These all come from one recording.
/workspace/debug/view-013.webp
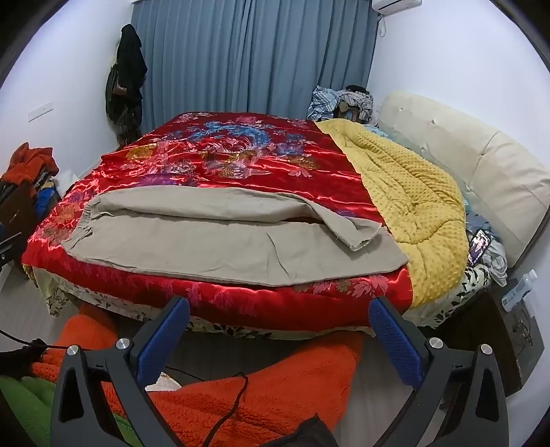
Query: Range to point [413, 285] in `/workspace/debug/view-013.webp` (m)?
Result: 0.462
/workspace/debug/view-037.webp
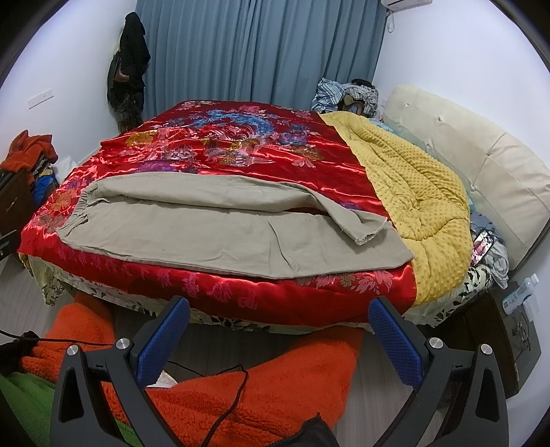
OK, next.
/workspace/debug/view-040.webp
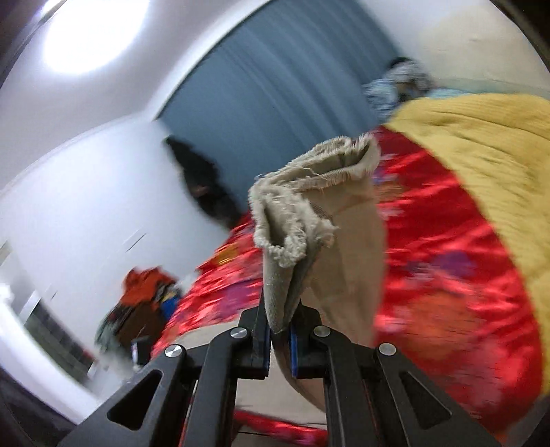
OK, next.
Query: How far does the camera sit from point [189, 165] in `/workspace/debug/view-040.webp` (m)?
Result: 2.640
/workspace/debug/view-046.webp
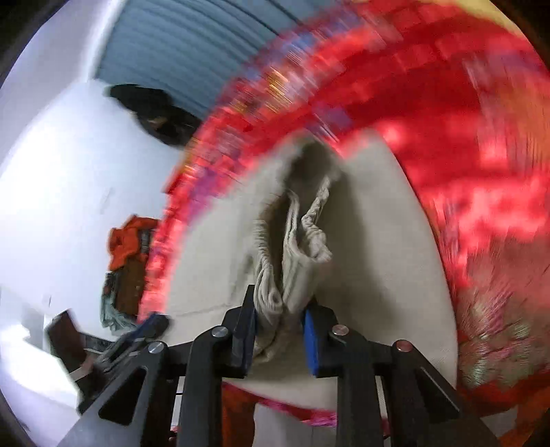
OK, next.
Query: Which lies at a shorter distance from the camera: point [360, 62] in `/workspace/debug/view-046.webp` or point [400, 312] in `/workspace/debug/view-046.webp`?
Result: point [400, 312] in `/workspace/debug/view-046.webp`
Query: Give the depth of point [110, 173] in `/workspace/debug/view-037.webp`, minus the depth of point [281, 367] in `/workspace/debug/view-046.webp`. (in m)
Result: 0.450
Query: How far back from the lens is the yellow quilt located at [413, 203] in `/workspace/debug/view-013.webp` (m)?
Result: 0.752
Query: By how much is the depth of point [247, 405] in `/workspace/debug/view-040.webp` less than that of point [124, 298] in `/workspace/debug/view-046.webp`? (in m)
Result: 0.980
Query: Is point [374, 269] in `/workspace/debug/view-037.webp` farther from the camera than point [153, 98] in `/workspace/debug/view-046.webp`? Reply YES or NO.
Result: NO
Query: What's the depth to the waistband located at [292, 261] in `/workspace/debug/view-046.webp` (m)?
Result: 0.097
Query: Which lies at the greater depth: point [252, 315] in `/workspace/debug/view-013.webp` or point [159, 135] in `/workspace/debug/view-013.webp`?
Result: point [159, 135] in `/workspace/debug/view-013.webp`
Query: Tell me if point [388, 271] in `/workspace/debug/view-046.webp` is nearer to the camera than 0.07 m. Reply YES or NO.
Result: NO
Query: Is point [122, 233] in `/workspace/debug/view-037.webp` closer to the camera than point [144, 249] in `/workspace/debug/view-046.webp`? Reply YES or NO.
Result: YES
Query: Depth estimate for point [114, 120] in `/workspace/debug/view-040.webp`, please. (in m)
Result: 2.034
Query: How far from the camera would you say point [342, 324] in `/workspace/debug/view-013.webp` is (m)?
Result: 0.475
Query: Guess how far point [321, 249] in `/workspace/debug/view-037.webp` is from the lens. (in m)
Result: 0.482
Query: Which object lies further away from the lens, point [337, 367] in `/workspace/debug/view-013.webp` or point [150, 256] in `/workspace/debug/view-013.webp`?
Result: point [150, 256] in `/workspace/debug/view-013.webp`
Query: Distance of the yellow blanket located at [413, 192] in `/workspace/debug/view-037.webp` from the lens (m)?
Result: 0.766
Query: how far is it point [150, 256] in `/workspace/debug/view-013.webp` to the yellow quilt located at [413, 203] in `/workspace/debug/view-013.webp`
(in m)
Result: 0.957
